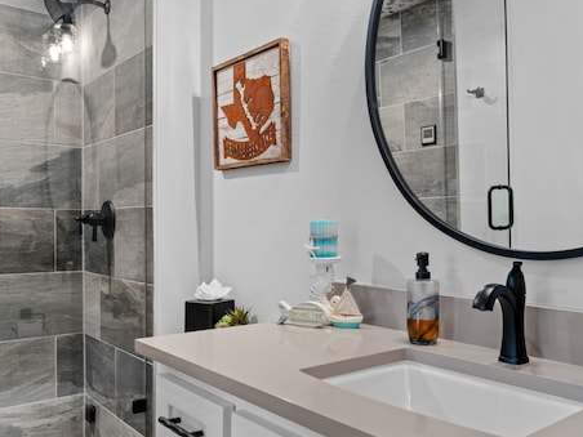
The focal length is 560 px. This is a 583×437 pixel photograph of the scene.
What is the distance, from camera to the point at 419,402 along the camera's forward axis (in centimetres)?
104

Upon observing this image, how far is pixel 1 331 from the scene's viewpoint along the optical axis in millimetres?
2579

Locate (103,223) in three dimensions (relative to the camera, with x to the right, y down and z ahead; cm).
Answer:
(-82, 2, 254)

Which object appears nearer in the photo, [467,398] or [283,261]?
[467,398]

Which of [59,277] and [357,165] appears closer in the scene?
[357,165]

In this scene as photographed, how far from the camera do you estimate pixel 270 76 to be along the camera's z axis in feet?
5.59

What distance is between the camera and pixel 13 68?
2626 millimetres

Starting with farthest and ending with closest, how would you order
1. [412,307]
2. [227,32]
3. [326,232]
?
[227,32] > [326,232] > [412,307]

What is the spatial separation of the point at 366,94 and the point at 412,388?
70 cm

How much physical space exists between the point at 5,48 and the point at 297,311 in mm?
2046

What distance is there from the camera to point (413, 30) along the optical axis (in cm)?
126

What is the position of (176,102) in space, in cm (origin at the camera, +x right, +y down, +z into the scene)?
(-41, -41, 202)

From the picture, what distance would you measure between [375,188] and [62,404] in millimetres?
2069

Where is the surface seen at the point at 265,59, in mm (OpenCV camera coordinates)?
(-80, -486, 1726)

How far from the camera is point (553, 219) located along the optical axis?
99cm

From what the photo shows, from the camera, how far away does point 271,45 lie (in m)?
1.68

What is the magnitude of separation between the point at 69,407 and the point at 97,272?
2.17 feet

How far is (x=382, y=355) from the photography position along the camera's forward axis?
1.07m

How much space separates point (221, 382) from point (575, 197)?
689 mm

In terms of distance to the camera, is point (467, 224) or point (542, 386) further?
point (467, 224)

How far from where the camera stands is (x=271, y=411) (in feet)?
2.79

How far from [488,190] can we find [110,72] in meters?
1.93

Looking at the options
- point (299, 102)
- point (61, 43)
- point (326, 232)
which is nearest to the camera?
point (326, 232)
